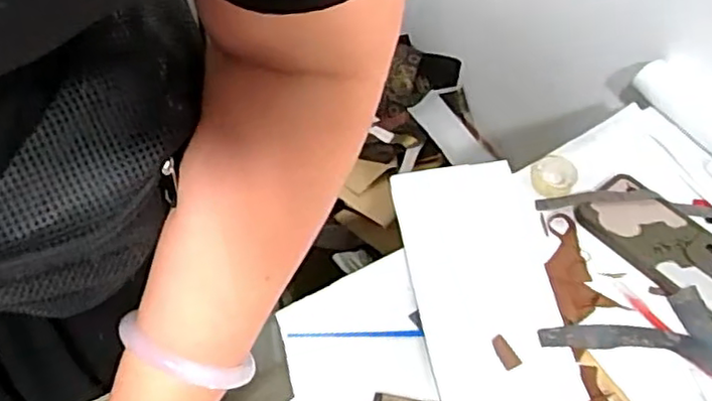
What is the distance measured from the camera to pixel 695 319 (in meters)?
0.608

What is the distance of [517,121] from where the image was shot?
1.044 m

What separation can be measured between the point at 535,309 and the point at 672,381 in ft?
0.389

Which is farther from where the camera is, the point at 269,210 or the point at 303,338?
the point at 303,338

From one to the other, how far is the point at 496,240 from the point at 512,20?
0.515 meters

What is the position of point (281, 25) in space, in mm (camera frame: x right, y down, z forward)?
(-33, -78, 297)

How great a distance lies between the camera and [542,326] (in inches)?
23.51

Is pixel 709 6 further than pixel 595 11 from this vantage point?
No

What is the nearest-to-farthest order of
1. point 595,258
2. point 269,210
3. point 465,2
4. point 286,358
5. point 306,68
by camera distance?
1. point 306,68
2. point 269,210
3. point 286,358
4. point 595,258
5. point 465,2

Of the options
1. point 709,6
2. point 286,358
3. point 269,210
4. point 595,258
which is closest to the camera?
point 269,210

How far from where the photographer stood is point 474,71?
111.7 cm

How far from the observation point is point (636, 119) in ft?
2.501

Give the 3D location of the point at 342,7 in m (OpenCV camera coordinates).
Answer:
(-0.006, -0.086, 0.300)

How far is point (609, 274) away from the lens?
0.633 metres

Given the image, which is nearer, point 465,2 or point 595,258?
point 595,258

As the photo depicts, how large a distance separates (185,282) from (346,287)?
0.271 m

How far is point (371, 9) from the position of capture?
0.314m

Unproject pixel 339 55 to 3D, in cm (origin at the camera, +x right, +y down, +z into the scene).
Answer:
(-0.8, -6.8, 31.6)

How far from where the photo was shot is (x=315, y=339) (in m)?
0.584

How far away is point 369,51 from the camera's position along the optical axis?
1.072ft

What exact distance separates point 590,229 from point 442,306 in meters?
0.169

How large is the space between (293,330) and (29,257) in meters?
0.305

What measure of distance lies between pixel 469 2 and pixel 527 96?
0.698 ft
